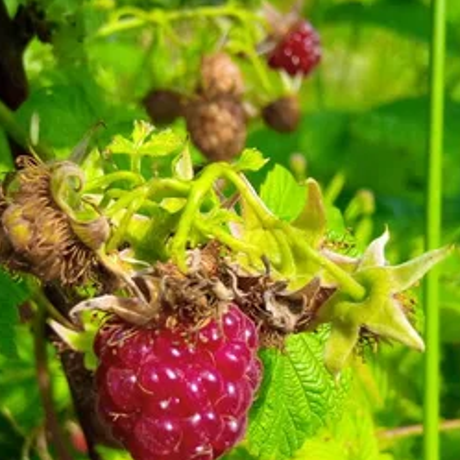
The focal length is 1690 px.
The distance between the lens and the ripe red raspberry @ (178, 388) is 18cm.
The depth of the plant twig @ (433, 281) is 24cm.
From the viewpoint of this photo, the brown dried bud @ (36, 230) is 17cm away.
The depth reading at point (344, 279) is 18cm.
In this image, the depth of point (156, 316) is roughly 17cm.
